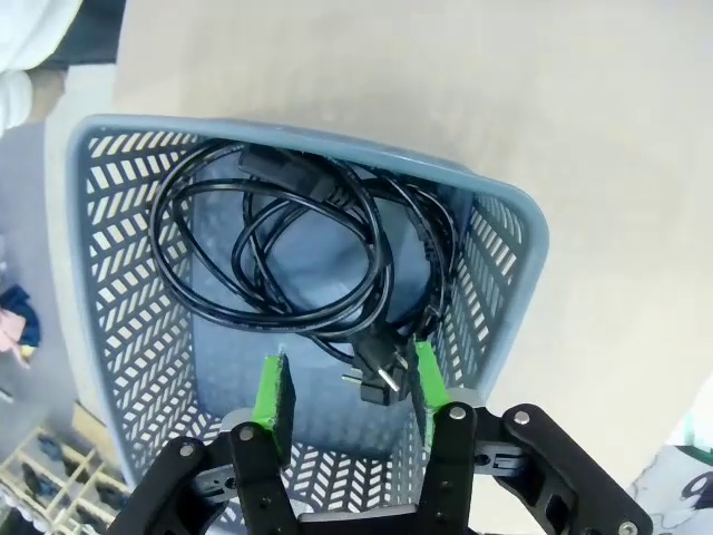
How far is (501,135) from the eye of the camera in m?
0.24

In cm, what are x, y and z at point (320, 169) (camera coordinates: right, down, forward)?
(-1.9, -5.2, 19.9)

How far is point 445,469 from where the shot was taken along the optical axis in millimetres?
84

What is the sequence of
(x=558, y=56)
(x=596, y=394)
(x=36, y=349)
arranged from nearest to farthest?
(x=558, y=56), (x=596, y=394), (x=36, y=349)

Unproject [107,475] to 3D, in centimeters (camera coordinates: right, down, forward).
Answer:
(-164.8, 133.0, 206.9)

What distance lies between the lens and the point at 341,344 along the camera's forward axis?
1.041 feet

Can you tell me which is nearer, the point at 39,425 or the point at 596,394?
the point at 596,394

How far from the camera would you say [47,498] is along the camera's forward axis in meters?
1.85

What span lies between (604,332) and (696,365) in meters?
0.13

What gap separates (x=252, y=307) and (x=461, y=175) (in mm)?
212

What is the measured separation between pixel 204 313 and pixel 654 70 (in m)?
0.37

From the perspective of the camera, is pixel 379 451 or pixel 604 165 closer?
pixel 604 165

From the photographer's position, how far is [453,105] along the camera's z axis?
240mm

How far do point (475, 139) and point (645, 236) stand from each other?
15.2 centimetres

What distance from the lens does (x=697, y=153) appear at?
0.21 m

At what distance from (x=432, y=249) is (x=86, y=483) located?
291.0 centimetres

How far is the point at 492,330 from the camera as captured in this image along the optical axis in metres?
0.17

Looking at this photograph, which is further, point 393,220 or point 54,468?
point 54,468

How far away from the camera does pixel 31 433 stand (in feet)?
6.64

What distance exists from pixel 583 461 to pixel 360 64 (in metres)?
0.25

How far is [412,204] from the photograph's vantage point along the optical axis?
0.777 ft

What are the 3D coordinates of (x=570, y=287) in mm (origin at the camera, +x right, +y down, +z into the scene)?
(160, 10, 275)

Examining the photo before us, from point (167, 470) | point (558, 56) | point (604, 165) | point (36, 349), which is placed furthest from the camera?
point (36, 349)
